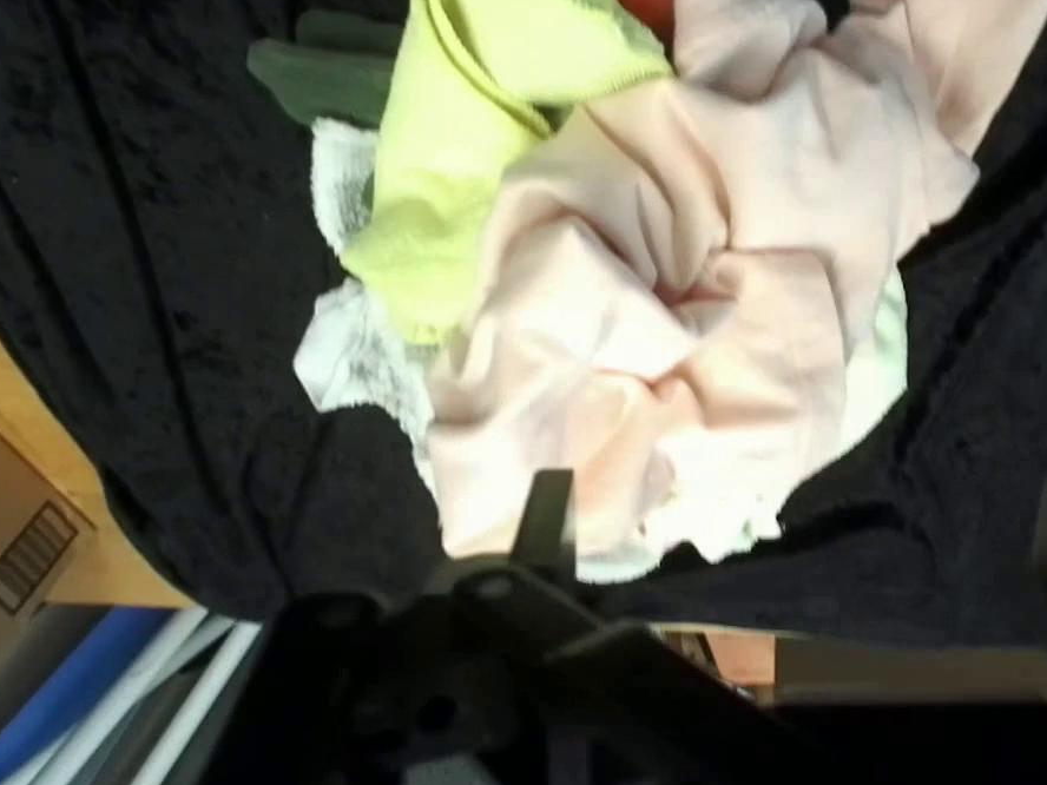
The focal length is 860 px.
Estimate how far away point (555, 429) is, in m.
0.304
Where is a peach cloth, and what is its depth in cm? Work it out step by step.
Location: (708, 221)
Edges: (545, 143), (874, 307)
Size in the image = √((874 - 545)² + (307 - 143)²) = 368 px
Physical size ≈ 13.5 cm
Distance from the camera = focal length · physical size / size in the image = 860 · 13.5 / 368 = 31.5 cm
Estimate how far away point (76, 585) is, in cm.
73.0
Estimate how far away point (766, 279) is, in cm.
30.5
